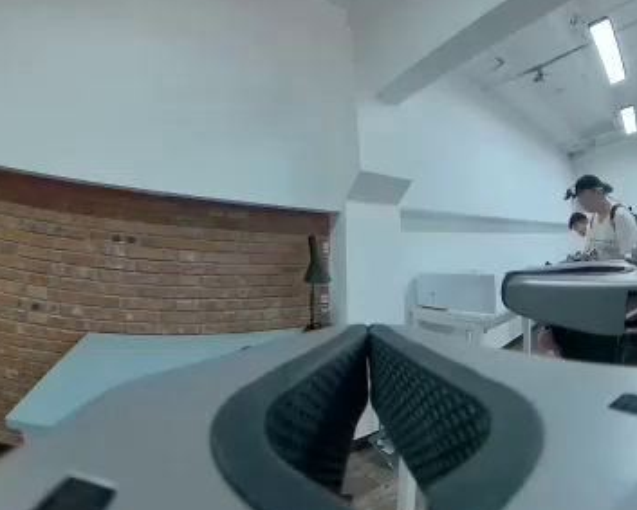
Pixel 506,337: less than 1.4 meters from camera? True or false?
false

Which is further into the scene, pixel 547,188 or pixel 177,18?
pixel 547,188

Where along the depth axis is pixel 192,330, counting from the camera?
about 1.33 meters

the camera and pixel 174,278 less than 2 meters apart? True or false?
true

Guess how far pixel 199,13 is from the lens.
about 1.13 meters

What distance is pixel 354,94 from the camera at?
about 1.39 meters

